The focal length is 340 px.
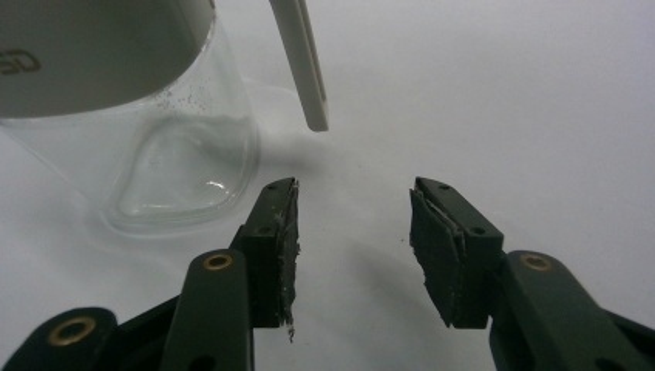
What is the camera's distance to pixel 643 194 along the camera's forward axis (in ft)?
0.453

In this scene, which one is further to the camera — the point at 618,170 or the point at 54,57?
the point at 618,170

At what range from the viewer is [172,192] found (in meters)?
0.164

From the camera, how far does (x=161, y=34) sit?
0.088 metres

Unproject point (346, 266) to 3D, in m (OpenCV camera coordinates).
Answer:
(0.008, 0.032, 0.133)

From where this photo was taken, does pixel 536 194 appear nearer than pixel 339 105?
Yes

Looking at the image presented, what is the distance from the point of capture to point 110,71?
0.086 m

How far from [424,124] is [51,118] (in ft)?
0.494

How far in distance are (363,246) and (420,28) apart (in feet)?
0.532

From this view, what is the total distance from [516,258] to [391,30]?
0.197 meters

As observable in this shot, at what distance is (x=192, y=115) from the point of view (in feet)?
0.640

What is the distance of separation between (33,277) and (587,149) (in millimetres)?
255

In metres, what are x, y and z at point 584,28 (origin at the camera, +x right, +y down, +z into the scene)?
(0.159, -0.097, 0.205)

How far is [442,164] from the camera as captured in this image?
0.157 meters

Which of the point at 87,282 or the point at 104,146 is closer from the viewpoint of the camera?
the point at 87,282

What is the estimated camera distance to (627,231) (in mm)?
130

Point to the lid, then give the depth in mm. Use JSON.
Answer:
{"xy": [302, 57], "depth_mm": 117}

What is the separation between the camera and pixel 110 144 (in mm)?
188

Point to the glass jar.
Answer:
[147,130]
